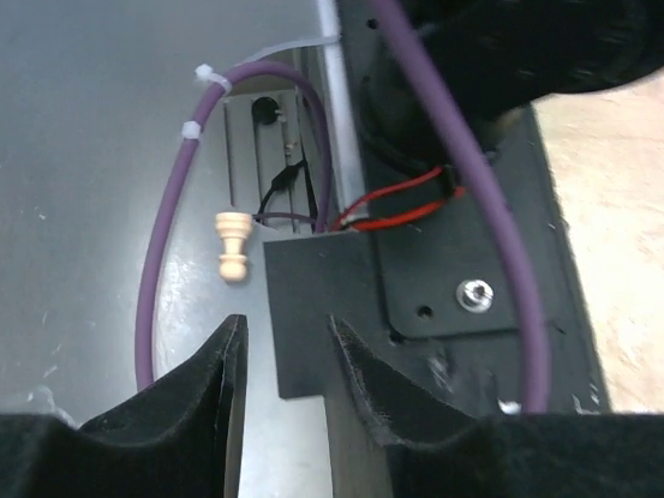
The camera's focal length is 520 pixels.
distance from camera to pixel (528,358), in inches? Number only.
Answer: 6
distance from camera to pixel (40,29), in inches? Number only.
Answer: 10
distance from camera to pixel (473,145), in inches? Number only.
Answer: 6
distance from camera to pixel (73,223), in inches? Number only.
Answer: 9
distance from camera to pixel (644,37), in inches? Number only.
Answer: 5
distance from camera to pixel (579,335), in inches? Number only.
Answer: 9
